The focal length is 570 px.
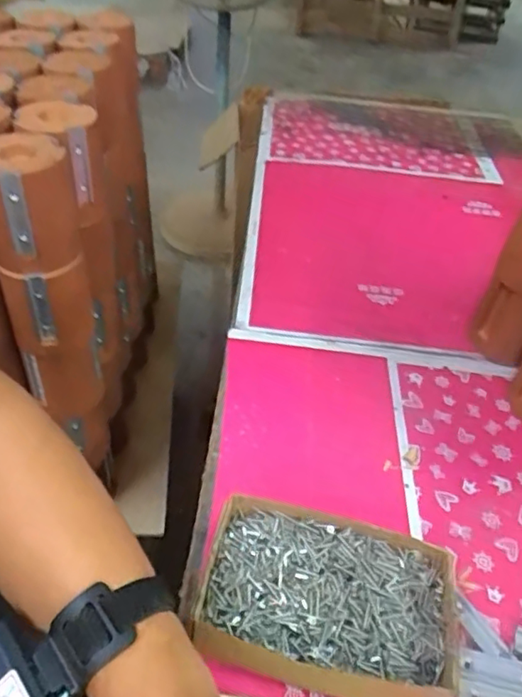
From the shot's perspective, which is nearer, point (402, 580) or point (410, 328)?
point (402, 580)

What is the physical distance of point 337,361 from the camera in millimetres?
631

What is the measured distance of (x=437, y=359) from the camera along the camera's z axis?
2.142 feet

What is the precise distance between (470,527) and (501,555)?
0.030 metres

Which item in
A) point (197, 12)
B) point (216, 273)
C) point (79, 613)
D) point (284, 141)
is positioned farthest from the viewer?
point (216, 273)

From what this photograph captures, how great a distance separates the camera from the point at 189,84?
254.3cm

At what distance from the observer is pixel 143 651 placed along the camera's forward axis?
0.300 metres

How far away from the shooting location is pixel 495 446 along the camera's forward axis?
22.63 inches

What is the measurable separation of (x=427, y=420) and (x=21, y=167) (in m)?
0.446

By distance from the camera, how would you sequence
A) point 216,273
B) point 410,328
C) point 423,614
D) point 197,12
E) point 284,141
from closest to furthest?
point 423,614
point 410,328
point 284,141
point 197,12
point 216,273

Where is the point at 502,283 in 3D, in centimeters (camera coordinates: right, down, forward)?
(25.6, -6.9, 60.9)

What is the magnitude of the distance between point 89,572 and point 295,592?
0.156 meters

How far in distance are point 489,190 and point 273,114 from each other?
419 millimetres

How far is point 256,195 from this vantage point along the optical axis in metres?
0.872

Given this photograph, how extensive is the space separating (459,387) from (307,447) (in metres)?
0.193

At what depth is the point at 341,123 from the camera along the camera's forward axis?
1034mm

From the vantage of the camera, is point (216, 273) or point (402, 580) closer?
point (402, 580)

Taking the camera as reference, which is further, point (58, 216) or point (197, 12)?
point (197, 12)

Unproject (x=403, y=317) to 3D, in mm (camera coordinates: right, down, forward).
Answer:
(172, -39, 694)

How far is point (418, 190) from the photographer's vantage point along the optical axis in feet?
2.995

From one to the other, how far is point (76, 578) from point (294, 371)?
0.339 m

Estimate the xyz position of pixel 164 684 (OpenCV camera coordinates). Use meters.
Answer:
(-0.048, 0.166, 0.293)

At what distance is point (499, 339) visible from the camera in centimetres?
65.3
